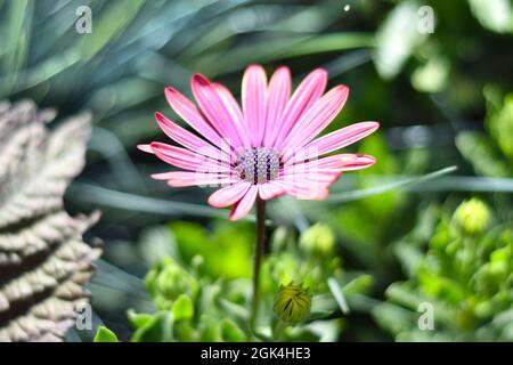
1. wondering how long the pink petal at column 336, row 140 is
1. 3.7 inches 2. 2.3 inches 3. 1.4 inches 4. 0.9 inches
4
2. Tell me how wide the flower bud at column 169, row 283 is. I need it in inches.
0.6 inches
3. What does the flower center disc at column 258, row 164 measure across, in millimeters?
11 millimeters
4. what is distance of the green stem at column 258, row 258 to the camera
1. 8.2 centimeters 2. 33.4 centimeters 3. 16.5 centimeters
2
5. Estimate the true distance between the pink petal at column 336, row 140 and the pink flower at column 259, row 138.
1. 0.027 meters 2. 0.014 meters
1
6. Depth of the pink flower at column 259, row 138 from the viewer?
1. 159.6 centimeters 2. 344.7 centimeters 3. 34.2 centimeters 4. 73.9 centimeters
3
